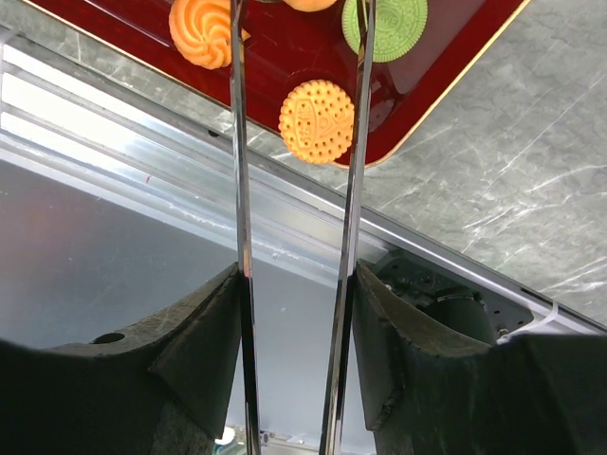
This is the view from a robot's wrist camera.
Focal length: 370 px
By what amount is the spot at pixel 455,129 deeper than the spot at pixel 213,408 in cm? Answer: 15.0 centimetres.
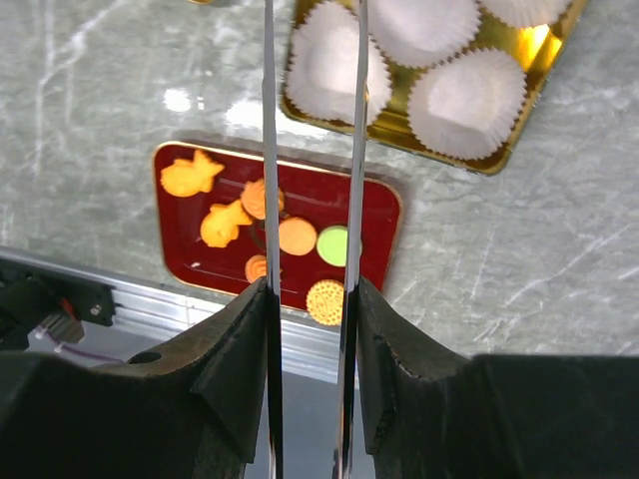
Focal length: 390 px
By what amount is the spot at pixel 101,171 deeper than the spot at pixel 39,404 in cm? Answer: 37.3 centimetres.
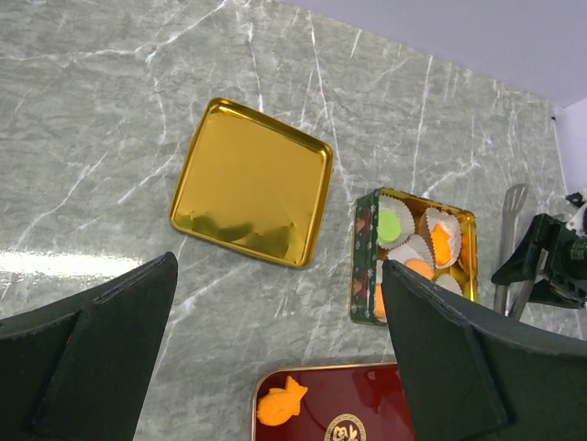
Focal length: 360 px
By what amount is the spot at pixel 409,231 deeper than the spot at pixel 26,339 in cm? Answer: 42.8 centimetres.
